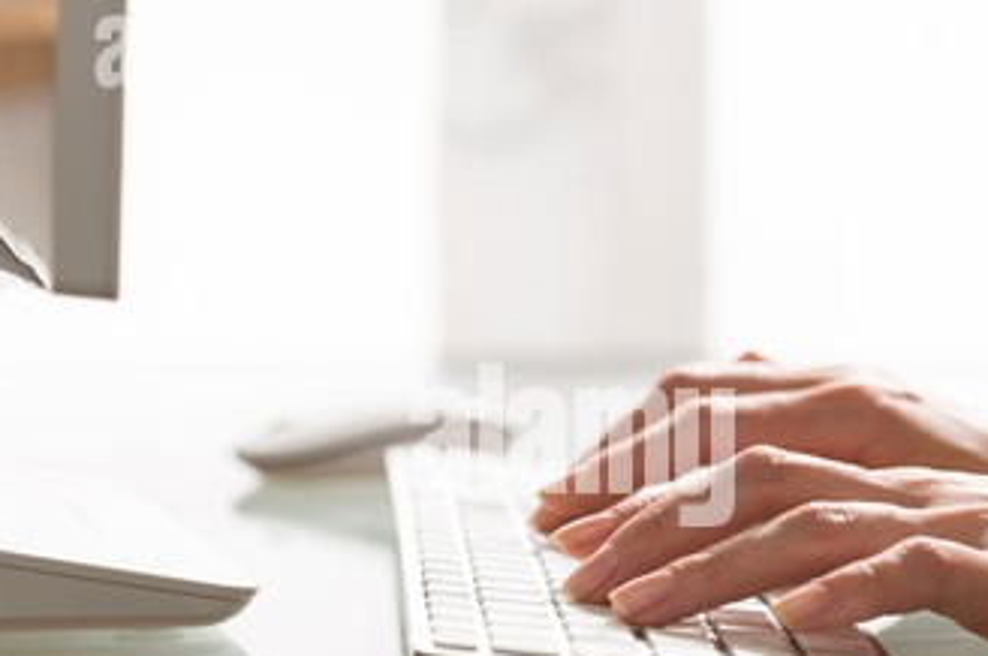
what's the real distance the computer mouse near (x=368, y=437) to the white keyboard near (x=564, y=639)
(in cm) About 37.1cm.
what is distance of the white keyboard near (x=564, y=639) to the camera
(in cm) That's 68.5cm.
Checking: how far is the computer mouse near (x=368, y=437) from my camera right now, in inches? Around 41.1in.
